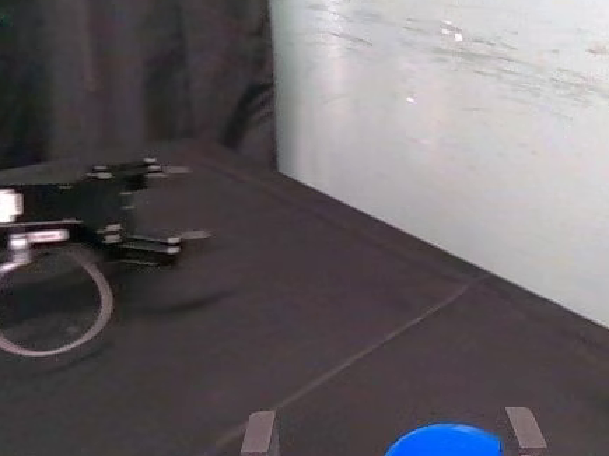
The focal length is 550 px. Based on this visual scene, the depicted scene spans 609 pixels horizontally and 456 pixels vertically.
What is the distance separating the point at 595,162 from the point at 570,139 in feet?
0.15

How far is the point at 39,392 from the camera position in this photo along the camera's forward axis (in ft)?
1.32

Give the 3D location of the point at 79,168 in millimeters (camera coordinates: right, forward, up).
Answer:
(-311, 801, 82)

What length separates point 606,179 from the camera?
68.5 centimetres

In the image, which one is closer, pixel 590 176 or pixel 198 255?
pixel 198 255

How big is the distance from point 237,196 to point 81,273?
23.0cm

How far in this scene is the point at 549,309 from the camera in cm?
49.2

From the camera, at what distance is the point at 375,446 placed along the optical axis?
1.161 feet

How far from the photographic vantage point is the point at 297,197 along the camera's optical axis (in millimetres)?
719

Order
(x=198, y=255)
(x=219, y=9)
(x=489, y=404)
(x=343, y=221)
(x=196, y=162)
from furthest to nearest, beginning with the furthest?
(x=219, y=9) → (x=196, y=162) → (x=343, y=221) → (x=198, y=255) → (x=489, y=404)

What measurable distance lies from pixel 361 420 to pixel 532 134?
0.54 m

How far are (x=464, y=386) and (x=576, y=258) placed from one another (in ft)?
1.44

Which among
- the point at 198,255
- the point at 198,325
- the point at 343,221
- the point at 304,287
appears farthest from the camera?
the point at 343,221

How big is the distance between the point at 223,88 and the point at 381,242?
1.825ft

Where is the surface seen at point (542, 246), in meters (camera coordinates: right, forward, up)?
(0.351, 0.785, -0.027)

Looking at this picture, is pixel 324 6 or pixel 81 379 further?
pixel 324 6

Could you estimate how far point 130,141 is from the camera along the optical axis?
0.95 m

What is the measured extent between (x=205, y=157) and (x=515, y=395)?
59.3cm

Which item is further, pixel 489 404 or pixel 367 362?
pixel 367 362

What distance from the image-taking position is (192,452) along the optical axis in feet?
1.16

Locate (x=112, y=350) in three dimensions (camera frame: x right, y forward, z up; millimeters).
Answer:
(-151, 445, -97)

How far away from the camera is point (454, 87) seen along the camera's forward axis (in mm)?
845

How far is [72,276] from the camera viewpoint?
1.782 feet
